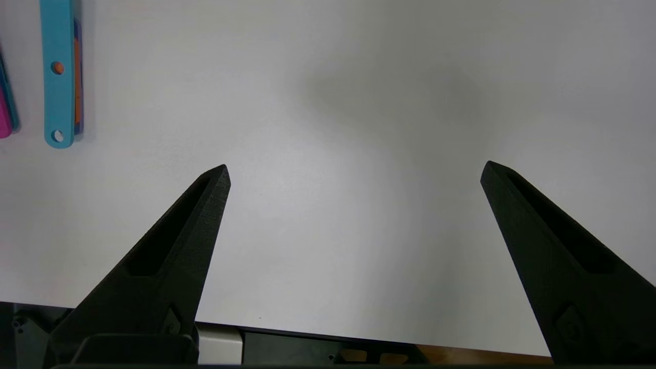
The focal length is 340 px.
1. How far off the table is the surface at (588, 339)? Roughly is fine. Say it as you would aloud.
twenty centimetres
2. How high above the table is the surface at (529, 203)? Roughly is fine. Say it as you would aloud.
seventeen centimetres
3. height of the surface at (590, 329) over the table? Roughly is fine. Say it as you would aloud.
twenty centimetres
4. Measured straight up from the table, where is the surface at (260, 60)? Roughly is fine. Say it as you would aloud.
zero centimetres
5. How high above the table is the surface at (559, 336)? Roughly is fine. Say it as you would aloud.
twenty centimetres
